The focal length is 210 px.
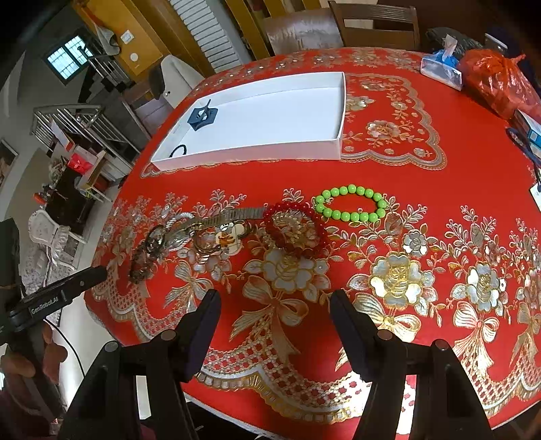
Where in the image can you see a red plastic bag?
(497, 78)

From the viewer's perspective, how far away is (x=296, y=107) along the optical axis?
298 millimetres

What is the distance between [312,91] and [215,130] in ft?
0.644

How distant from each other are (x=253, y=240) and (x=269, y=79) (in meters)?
0.330

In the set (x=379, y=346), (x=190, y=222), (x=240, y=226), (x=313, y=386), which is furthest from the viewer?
(x=190, y=222)

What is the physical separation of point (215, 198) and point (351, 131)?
0.677 feet

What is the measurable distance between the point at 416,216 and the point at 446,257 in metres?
0.052

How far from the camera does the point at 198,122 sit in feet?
1.171

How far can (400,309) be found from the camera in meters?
0.148

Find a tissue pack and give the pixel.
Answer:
(441,69)

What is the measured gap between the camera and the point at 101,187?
2299 millimetres

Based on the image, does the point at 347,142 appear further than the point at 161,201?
No

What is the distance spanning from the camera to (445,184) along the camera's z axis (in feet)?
0.561

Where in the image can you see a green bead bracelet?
[350,203]

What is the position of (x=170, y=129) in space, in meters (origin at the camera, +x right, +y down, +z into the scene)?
(-0.272, -0.294, 0.448)

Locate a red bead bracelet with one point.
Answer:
(294,230)

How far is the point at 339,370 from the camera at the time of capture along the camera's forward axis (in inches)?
5.68

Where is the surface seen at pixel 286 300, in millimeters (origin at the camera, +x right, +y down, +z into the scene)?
(12, 55, 185)

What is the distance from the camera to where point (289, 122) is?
285 mm

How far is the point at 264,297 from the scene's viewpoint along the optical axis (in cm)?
19.3

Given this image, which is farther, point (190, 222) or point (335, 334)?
point (190, 222)
